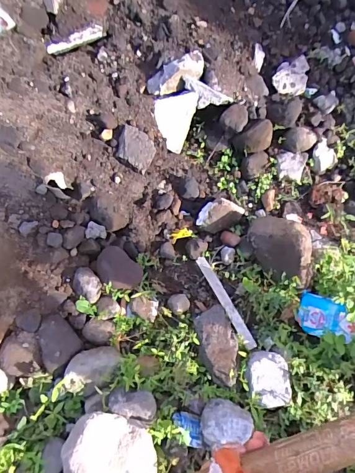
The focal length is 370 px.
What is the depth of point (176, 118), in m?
1.11
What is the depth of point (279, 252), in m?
0.91
